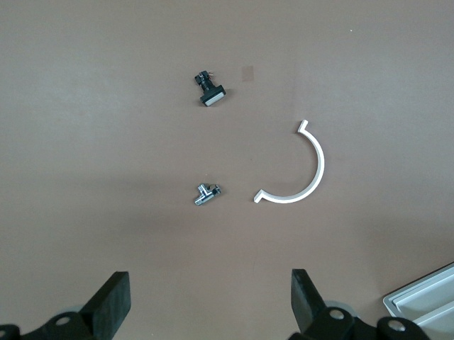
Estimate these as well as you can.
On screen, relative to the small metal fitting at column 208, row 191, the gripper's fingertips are lower.
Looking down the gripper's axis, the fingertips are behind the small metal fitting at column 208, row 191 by 411 millimetres.
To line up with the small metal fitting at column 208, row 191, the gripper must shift left.
